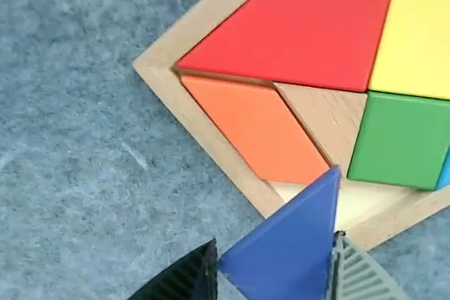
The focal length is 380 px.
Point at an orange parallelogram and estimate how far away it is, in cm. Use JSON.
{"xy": [256, 129], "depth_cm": 14.8}
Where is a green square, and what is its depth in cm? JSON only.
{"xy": [405, 135], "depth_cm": 14.6}
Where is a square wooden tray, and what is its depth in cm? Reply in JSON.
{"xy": [162, 77], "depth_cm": 14.1}
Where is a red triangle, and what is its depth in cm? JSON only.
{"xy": [294, 34], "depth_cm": 13.2}
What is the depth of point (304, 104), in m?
0.142
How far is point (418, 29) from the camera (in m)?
0.130
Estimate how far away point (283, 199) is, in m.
0.166
